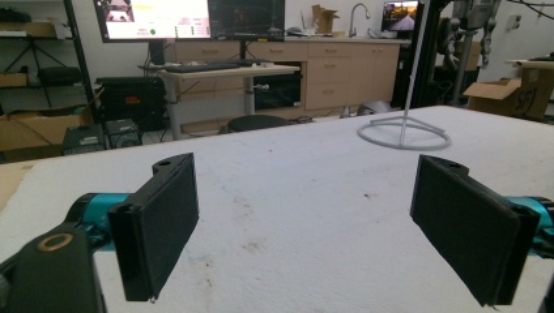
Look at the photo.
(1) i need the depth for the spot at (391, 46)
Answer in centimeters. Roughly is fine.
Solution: 271cm.
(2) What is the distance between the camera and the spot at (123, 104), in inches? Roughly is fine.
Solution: 81in.
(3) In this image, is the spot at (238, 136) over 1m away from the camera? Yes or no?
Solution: No.
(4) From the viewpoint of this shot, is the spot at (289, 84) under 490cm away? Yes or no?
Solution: Yes.
